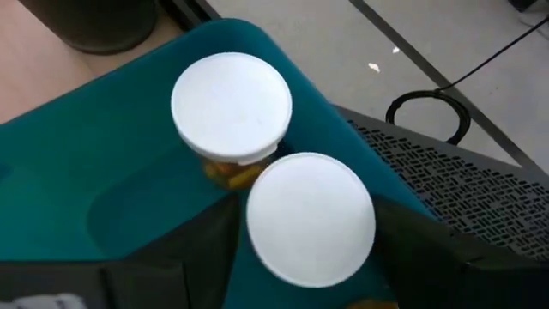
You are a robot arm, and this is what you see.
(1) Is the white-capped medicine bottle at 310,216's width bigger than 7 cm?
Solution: no
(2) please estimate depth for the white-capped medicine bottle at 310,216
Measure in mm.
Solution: approx. 86 mm
